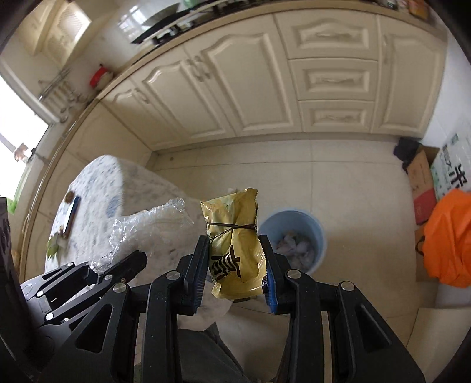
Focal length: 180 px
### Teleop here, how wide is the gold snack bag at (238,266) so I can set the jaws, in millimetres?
About 30 millimetres.

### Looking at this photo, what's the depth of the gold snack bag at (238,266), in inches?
About 3.7 inches.

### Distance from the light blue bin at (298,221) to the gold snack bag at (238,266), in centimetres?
About 59.5 centimetres.

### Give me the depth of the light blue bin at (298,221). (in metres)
About 0.634 metres.

